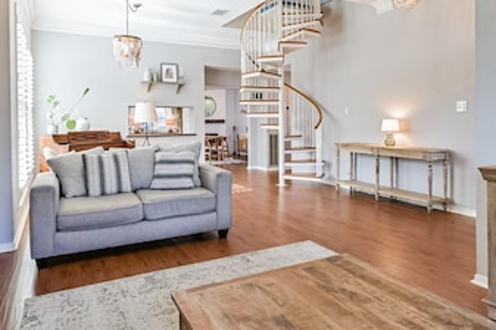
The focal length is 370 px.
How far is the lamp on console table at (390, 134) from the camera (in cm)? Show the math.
Edge pixels: (390, 118), (390, 147)
Physical span ≈ 38.8 cm
Span in pixels = 147 - 118 = 29 px
Depth = focal length * physical span / span in pixels = 370 * 38.8 / 29 = 495.0 cm
